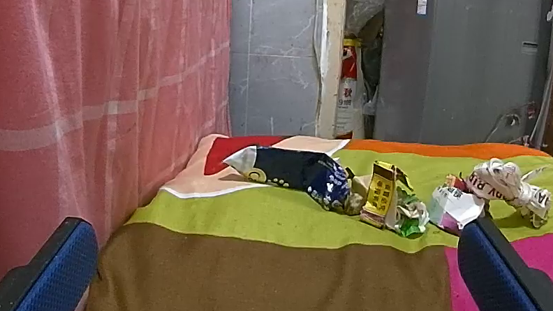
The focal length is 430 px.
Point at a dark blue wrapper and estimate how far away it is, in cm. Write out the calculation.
Location: (296, 173)
Edge pixels: (242, 149), (354, 192)
Size in the image = √((354 - 242)² + (192 - 149)²) = 120 px
True size ≈ 11.2 cm
Distance = focal length · true size / size in the image = 430 · 11.2 / 120 = 40.1 cm
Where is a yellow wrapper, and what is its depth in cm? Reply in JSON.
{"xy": [381, 203], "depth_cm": 35.3}
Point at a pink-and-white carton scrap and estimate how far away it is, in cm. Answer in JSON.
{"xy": [454, 210], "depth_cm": 35.1}
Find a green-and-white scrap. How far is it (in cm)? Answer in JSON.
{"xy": [413, 219], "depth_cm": 34.5}
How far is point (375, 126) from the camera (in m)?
1.819
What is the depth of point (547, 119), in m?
1.083
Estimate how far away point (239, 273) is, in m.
0.278
